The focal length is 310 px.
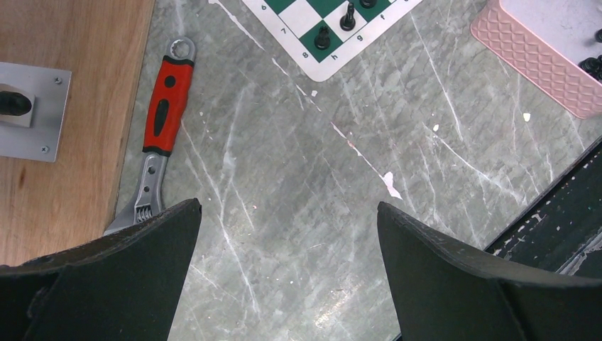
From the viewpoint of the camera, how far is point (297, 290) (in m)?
0.329

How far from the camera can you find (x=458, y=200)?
0.339 meters

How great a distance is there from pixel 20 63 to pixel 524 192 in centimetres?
57.4

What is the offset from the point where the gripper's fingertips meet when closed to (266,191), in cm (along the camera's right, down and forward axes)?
(-3.1, 0.3, 18.8)

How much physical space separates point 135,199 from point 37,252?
0.115m

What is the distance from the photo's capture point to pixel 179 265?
12.6cm

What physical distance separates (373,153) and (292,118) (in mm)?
97

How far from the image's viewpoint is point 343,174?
1.114 feet

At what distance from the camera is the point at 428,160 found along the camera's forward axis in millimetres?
342

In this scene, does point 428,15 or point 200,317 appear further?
point 428,15

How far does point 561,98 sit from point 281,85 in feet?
1.035

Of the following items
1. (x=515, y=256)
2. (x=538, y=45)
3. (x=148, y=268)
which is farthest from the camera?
(x=515, y=256)

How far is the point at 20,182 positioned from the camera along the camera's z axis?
0.321 m

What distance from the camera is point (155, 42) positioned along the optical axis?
1.139 ft

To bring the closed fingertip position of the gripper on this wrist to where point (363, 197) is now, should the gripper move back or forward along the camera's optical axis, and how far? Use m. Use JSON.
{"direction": "forward", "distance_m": 0.189}

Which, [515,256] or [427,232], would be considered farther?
[515,256]

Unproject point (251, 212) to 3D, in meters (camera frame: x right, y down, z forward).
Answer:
(-0.053, 0.044, 0.335)

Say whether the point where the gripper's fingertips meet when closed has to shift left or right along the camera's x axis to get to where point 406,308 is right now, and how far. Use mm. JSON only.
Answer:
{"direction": "right", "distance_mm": 44}

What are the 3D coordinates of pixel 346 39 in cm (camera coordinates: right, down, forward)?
(5.3, -15.2, 35.0)

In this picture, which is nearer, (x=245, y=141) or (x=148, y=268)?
(x=148, y=268)

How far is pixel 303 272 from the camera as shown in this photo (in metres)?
0.331

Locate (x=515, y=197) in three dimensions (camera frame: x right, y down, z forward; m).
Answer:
(0.241, 0.028, 0.340)

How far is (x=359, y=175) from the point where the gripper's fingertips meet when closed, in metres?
0.204

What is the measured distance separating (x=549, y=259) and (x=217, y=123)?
1.301 feet

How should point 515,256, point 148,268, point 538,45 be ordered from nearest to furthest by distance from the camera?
1. point 148,268
2. point 538,45
3. point 515,256

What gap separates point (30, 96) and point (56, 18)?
93 mm

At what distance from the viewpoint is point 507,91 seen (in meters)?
0.349
